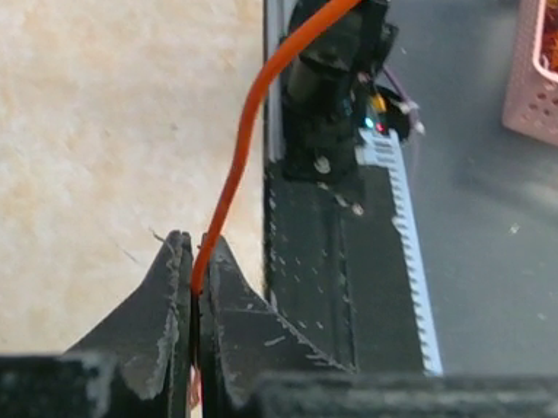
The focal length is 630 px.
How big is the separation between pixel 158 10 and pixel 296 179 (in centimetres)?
26.8

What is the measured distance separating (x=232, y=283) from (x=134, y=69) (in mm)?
553

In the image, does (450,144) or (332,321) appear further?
(450,144)

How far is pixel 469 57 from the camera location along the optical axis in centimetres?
74.2

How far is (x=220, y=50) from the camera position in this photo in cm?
66.7

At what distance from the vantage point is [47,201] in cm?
50.7

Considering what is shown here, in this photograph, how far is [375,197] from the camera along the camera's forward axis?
1.910ft

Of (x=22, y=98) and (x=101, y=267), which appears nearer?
(x=101, y=267)

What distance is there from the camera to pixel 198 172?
1.842ft

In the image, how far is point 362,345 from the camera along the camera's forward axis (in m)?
0.490

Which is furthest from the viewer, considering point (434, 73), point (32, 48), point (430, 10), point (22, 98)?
point (430, 10)

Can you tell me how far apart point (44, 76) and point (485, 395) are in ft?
2.030

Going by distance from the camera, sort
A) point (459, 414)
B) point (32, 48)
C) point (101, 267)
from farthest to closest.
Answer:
point (32, 48)
point (101, 267)
point (459, 414)

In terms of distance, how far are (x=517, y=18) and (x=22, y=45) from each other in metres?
0.595

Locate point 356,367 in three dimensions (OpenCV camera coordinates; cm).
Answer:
(5.4, 11.5, 48.1)

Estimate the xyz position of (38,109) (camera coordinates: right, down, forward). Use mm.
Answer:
(-225, -92, 561)

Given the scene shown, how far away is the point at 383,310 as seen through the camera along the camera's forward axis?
51.2 cm

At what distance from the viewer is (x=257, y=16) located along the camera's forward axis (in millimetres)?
713

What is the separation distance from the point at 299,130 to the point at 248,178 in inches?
2.74

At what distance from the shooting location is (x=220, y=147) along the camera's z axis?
58.5cm

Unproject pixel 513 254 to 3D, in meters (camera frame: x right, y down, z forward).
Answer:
(0.200, 0.038, 0.578)

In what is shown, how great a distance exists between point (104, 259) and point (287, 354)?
17.00 inches

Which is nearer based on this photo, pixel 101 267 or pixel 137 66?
pixel 101 267
